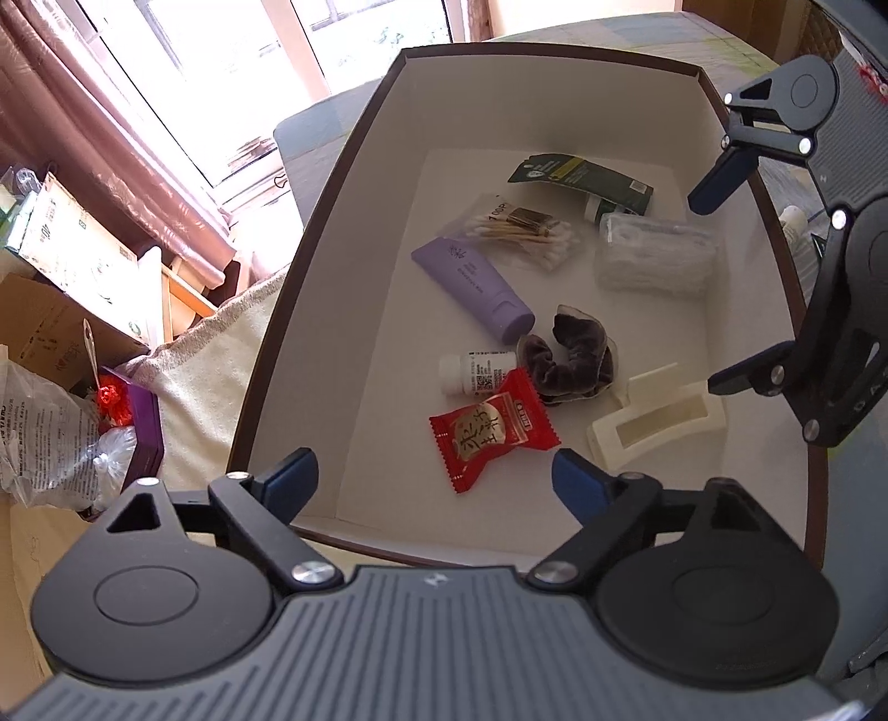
Width of the purple tube @ 454,264 please. I need it in cm. No need to be exact.

I'd put it at 3 cm.

If I'm looking through this camera, how far away is the small white bottle @ 473,374, in cm? No need to be exact.

It's 25 cm away.

What depth would a depth sensor at the camera report for the purple tube @ 454,264, in cm? No need to be exact.

The camera is 29 cm from the purple tube @ 454,264.

